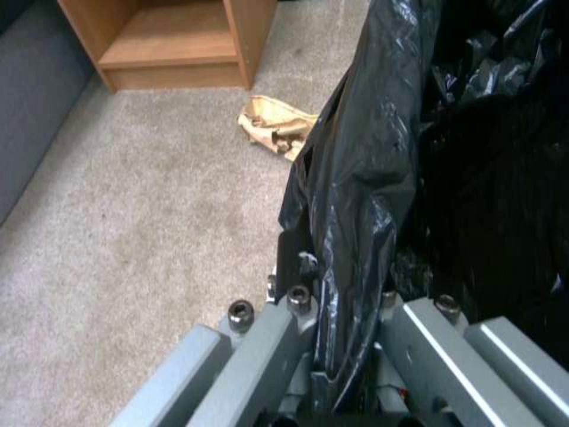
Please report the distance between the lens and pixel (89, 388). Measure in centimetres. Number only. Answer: 42.0
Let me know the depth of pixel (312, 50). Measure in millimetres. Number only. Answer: 694
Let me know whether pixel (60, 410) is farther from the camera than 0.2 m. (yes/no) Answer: Yes.
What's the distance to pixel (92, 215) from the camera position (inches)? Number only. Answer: 22.4
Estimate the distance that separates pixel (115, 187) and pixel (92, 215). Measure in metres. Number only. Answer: 0.059
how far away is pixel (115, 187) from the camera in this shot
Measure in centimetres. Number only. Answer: 59.2
